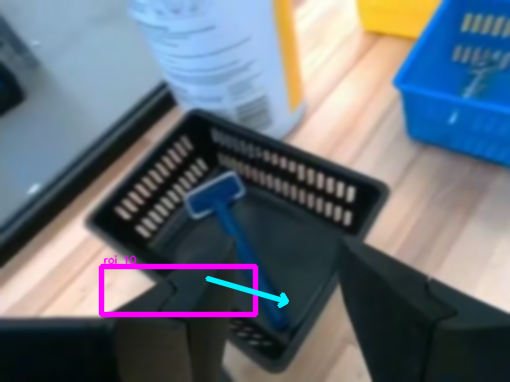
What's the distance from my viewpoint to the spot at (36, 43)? 245.6 cm
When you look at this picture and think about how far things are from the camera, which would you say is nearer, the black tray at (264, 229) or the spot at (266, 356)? the spot at (266, 356)
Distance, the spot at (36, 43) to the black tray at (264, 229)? 292.1 cm
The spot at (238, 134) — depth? 23.7 cm
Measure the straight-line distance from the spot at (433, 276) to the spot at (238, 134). 15.3 cm
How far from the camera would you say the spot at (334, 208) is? 22.1 cm
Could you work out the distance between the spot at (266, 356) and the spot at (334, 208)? 10.4 cm
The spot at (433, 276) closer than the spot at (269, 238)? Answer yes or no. yes
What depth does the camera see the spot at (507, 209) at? 21.8 cm
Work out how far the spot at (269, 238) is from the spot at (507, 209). 15.5 cm
